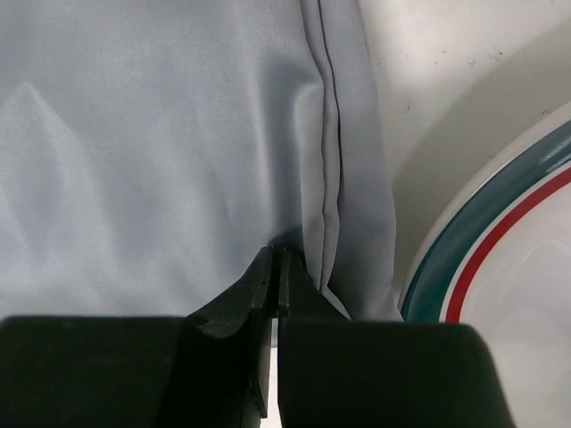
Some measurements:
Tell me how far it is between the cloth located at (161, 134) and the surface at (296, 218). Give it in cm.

~6.2 centimetres

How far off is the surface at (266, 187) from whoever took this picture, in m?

~0.131 metres

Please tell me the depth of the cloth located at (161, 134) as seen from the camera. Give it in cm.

~13.4 centimetres

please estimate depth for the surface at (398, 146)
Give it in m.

~0.119 metres

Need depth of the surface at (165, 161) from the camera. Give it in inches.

~5.5 inches

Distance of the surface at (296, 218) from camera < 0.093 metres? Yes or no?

No

